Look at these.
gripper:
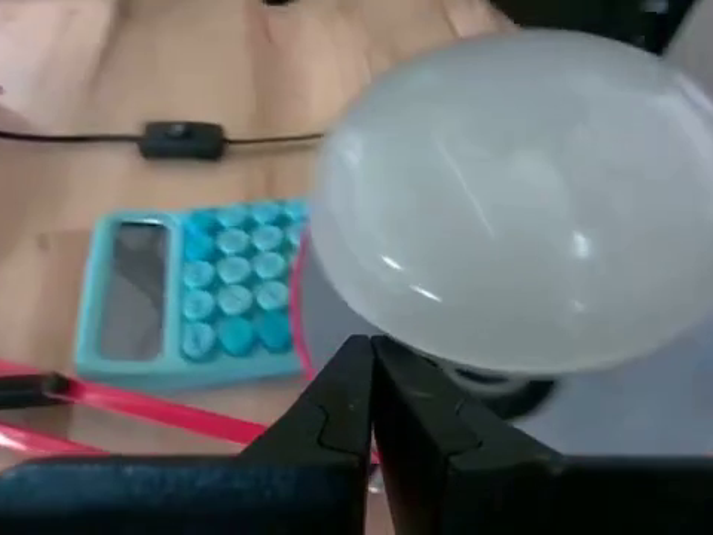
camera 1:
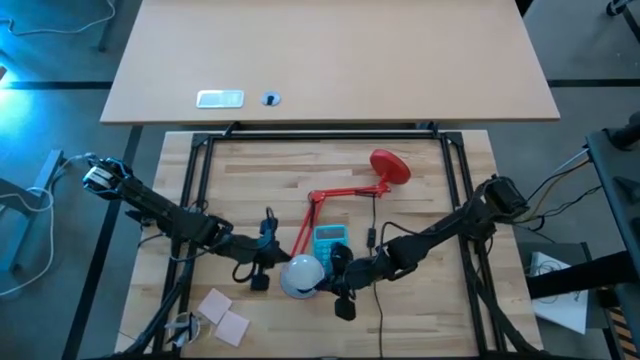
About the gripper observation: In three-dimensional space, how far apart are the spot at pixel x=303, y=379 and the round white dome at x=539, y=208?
6.7 inches
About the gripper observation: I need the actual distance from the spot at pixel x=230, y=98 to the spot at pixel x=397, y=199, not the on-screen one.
12.4 inches
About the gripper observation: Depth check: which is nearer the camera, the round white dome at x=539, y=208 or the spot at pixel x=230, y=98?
the round white dome at x=539, y=208
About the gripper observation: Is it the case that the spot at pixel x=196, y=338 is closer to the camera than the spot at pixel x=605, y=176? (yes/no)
no
